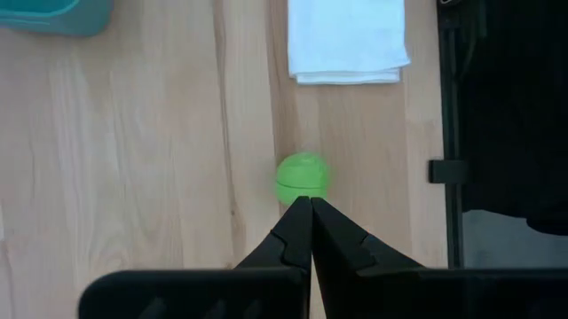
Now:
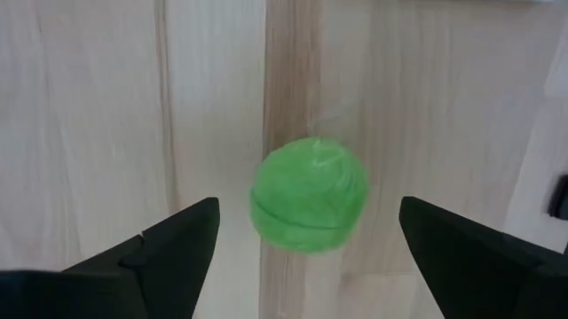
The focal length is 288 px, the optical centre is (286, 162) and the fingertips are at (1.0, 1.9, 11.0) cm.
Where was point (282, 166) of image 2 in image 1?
[289, 163]
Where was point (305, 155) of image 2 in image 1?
[298, 158]
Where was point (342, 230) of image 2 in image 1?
[320, 189]
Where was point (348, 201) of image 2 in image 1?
[320, 175]
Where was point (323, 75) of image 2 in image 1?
[300, 123]
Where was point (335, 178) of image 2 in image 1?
[313, 165]
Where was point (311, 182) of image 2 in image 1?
[303, 167]
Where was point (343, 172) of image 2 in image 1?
[316, 163]
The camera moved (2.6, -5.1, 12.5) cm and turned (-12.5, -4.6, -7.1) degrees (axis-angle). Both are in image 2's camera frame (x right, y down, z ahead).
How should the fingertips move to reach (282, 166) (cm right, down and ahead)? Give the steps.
In image 1: (289, 163)
Lens distortion: small
With the camera's turn undone = (289, 163) rotated by (12.5, 4.6, 7.1) degrees = (316, 101)
Parallax in y = 101 − 166 = -65 px
Pixels from centre = 101 − 162 = -61 px
Depth = (focal length × move down − pixels from centre × move ahead) ÷ parallax = (288 × (-5.1) − (-61) × 12.5) ÷ (-65) = (-1468.8 − (-762.5)) ÷ (-65) = -706.3 ÷ (-65) = 10.9 cm
Right of the camera = (x − centre x) × depth ÷ focal length = (282 − 286) × 10.9 ÷ 288 = -0.2 cm
Down from the camera = (y − centre y) × depth ÷ focal length = (166 − 162) × 10.9 ÷ 288 = 0.2 cm
From the fingertips = (right, down, depth) − fingertips = (-0.2, 0.2, 10.9) − (1.0, 1.9, 11.0) = (-1.2, -1.7, -0.1) cm
If I closed now, would that point be between the fingertips? maybe
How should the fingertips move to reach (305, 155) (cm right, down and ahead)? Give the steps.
In image 1: (298, 158)
Lens distortion: small
With the camera's turn undone = (298, 158) rotated by (12.5, 4.6, 7.1) degrees = (326, 97)
Parallax in y = 97 − 155 = -58 px
Pixels from centre = 97 − 162 = -65 px
Depth = (focal length × move down − pixels from centre × move ahead) ÷ parallax = (288 × (-5.1) − (-65) × 12.5) ÷ (-58) = (-1468.8 − (-812.5)) ÷ (-58) = -656.3 ÷ (-58) = 11.3 cm
Right of the camera = (x − centre x) × depth ÷ focal length = (305 − 286) × 11.3 ÷ 288 = 0.7 cm
Down from the camera = (y − centre y) × depth ÷ focal length = (155 − 162) × 11.3 ÷ 288 = -0.3 cm
From the fingertips = (right, down, depth) − fingertips = (0.7, -0.3, 11.3) − (1.0, 1.9, 11.0) = (-0.3, -2.2, 0.3) cm
If I closed now, would that point be between the fingertips? no
